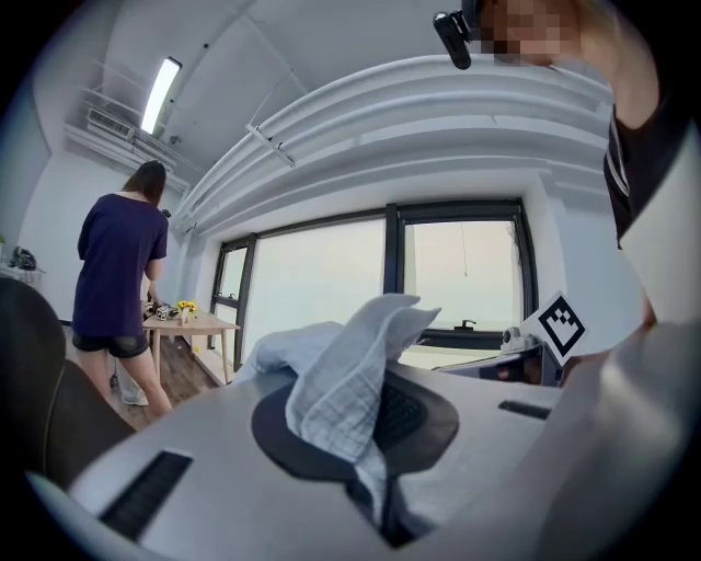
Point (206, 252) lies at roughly 205.2 cm from the camera.
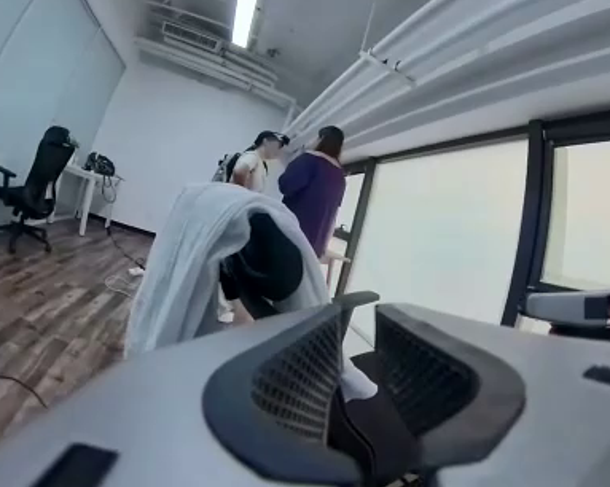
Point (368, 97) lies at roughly 157.4 cm from the camera.
